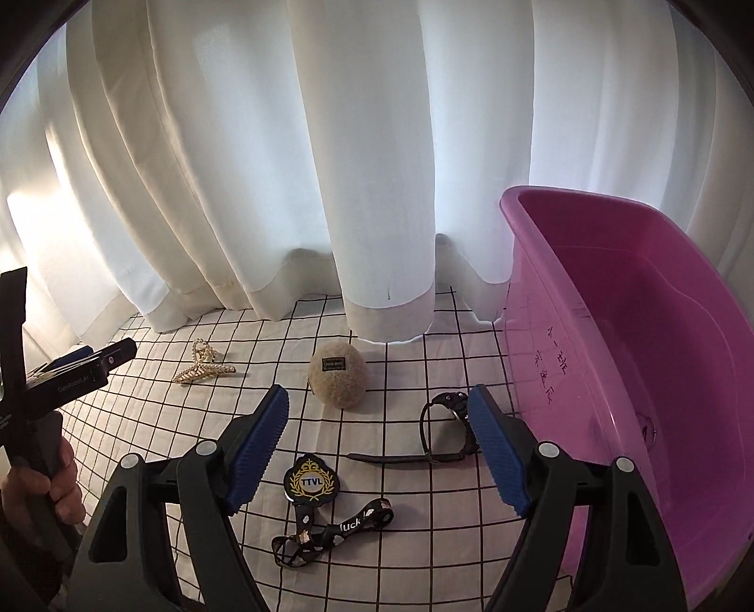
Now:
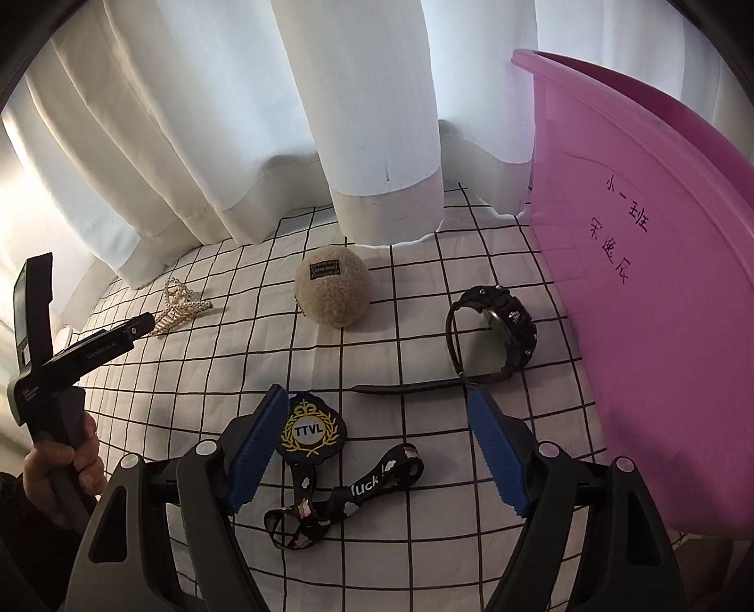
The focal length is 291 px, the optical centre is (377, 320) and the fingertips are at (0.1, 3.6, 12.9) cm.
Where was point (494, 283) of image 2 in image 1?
[463, 384]
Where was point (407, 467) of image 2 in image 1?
[382, 514]
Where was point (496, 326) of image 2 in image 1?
[458, 420]
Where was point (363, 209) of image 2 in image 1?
[367, 316]
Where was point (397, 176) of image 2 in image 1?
[397, 295]
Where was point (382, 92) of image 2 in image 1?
[393, 234]
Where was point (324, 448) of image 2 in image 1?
[322, 496]
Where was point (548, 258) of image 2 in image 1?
[513, 361]
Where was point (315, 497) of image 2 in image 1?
[312, 530]
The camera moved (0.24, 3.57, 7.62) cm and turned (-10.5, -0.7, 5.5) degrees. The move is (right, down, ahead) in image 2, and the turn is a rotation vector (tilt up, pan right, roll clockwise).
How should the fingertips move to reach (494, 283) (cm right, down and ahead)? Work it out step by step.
In image 1: (463, 384)
Lens distortion: too large to triangulate
Depth ≈ 24.5 cm
Right of the camera ≈ 10.5 cm
Down from the camera ≈ -3.4 cm
From the fingertips = (right, down, depth) − fingertips = (10.5, -3.4, 24.5) − (0.1, 3.6, 12.9) = (10.4, -7.0, 11.6) cm
Would the fingertips close on that exact spot? no
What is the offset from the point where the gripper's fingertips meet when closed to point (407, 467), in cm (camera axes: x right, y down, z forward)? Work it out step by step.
In image 1: (382, 514)
Lens distortion: too large to triangulate
Depth ≈ 16.9 cm
Right of the camera ≈ 2.0 cm
Down from the camera ≈ 9.4 cm
From the fingertips = (right, down, depth) − fingertips = (2.0, 9.4, 16.9) − (0.1, 3.6, 12.9) = (1.9, 5.8, 4.0) cm
Would the fingertips close on that exact spot? no
